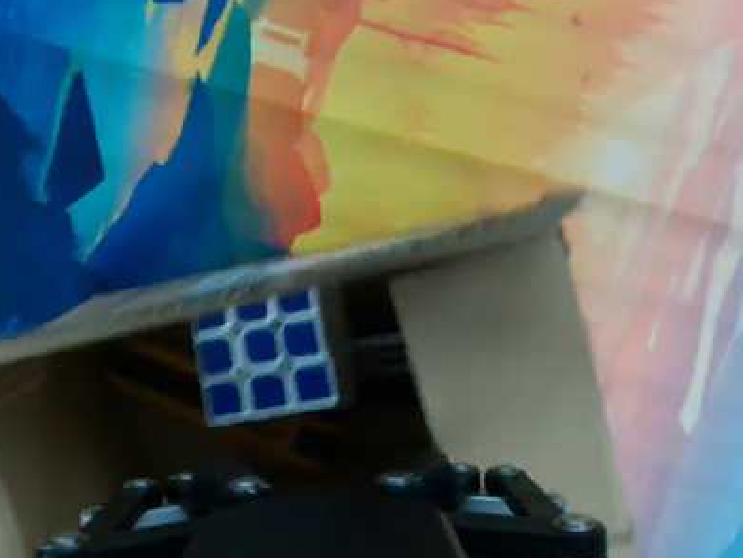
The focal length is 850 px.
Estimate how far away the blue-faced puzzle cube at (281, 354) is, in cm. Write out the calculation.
True size ≈ 6.2 cm
Edges: (197, 368), (345, 344)
Size in pixels = √((345 − 197)² + (368 − 344)²) = 150 px
Depth = focal length × true size ÷ size in pixels = 850 × 6.2 ÷ 150 = 35.1 cm
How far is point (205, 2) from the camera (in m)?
0.412
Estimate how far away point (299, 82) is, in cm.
41.3
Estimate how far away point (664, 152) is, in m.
0.408
